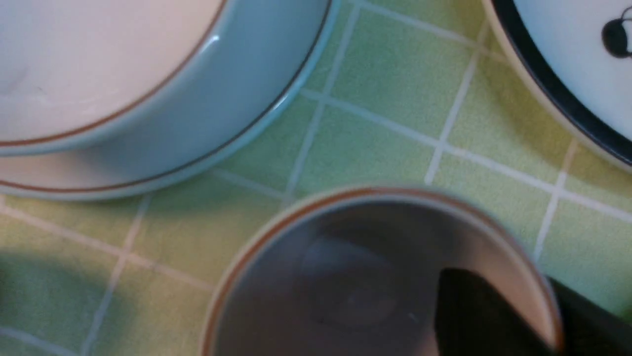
[request] Depth reading at the cup at pixel (345, 277)?
A. 31.8 cm B. 128.0 cm C. 15.8 cm D. 63.8 cm
[reply] C
[request] Work out how far point (580, 310) is from the camera's viewpoint.
A. 8.5 cm B. 4.5 cm
[reply] A
[request] How far into the scene is point (312, 45), counting from the camera?
A. 9.0 cm B. 16.2 cm
[reply] B
[request] What's the range from the camera to point (500, 212)?
A. 16.3 cm B. 24.8 cm
[reply] A
[request] what depth is point (273, 179) at
A. 16.1 cm B. 29.9 cm
[reply] A
[request] distance from camera to point (589, 71)?
A. 16.3 cm B. 10.6 cm C. 7.0 cm D. 4.6 cm
[reply] A
